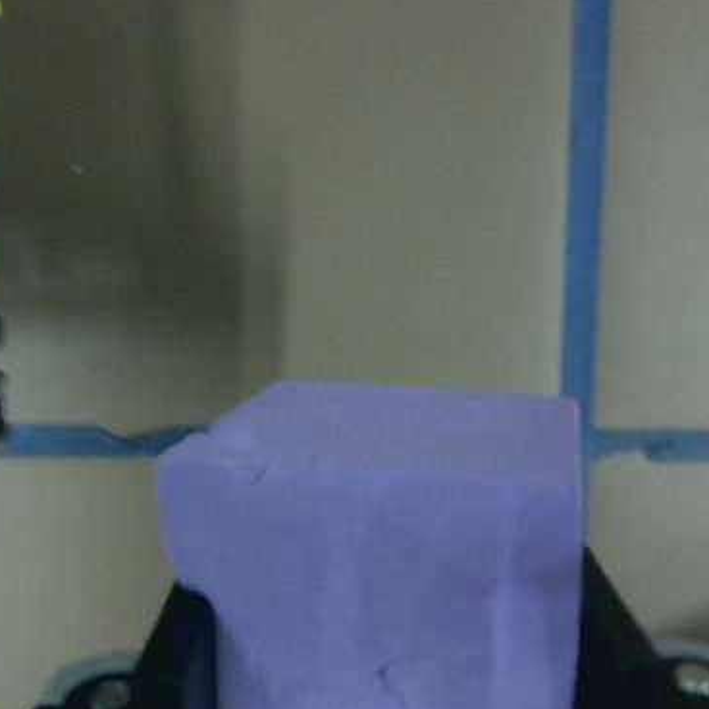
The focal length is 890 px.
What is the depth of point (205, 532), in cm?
13.4
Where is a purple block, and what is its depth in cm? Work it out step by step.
Position in the image: (378, 538)
Endpoints: (170, 556), (580, 556)
Apparent span = 580 − 170 = 410 px
True span ≈ 6.1 cm
Distance = focal length × true span / apparent span = 890 × 6.1 / 410 = 13.2 cm
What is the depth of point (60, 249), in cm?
25.2
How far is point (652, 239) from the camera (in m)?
0.249
